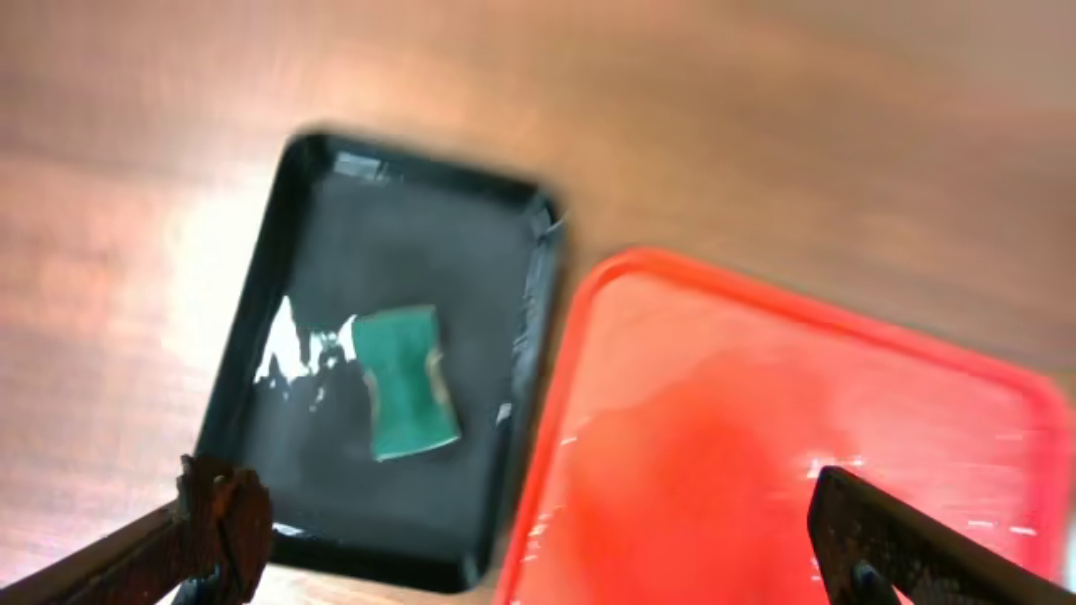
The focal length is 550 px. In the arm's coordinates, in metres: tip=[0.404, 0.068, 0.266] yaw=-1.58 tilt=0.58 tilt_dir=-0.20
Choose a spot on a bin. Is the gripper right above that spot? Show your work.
Bin: pixel (454, 252)
Spot straight below the gripper: (486, 400)
Error right in the picture: about -0.025 m
Error up in the picture: about 0.103 m
Picture right, in the arm's axes = (cos(yaw), sin(yaw)) = (cos(-1.58), sin(-1.58)) = (-0.009, -1.000)
Picture up, in the arm's axes = (-sin(yaw), cos(yaw)) = (1.000, -0.009)
Move = error right * picture right + error up * picture up = -0.025 * (-0.009, -1.000) + 0.103 * (1.000, -0.009) = (0.103, 0.024) m
Target = tip + move = (0.404, 0.068) + (0.103, 0.024) = (0.507, 0.092) m
Length of the move = sqrt(0.103^2 + 0.024^2) = 0.106 m
Lined up (within 0.02 m)? 0.106 >= 0.02, so no
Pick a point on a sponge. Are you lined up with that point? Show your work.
Sponge: pixel (409, 378)
Spot straight below the gripper: (486, 400)
Error right in the picture: about -0.051 m
Error up in the picture: about 0.014 m
Picture right, in the arm's axes = (cos(yaw), sin(yaw)) = (cos(-1.58), sin(-1.58)) = (-0.009, -1.000)
Picture up, in the arm's axes = (-sin(yaw), cos(yaw)) = (1.000, -0.009)
Move = error right * picture right + error up * picture up = -0.051 * (-0.009, -1.000) + 0.014 * (1.000, -0.009) = (0.014, 0.051) m
Target = tip + move = (0.404, 0.068) + (0.014, 0.051) = (0.418, 0.119) m
Length of the move = sqrt(0.014^2 + 0.051^2) = 0.053 m
Lined up (within 0.02 m)? 0.053 >= 0.02, so no
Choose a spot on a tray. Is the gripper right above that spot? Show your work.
Tray: pixel (791, 454)
Spot straight below the gripper: (486, 400)
Error right in the picture: about 0.226 m
Error up in the picture: about -0.041 m
Picture right, in the arm's axes = (cos(yaw), sin(yaw)) = (cos(-1.58), sin(-1.58)) = (-0.009, -1.000)
Picture up, in the arm's axes = (-sin(yaw), cos(yaw)) = (1.000, -0.009)
Move = error right * picture right + error up * picture up = 0.226 * (-0.009, -1.000) + (-0.041) * (1.000, -0.009) = (-0.043, -0.226) m
Target = tip + move = (0.404, 0.068) + (-0.043, -0.226) = (0.361, -0.158) m
Length of the move = sqrt((-0.043)^2 + (-0.226)^2) = 0.230 m
Lined up (within 0.02 m)? 0.230 >= 0.02, so no
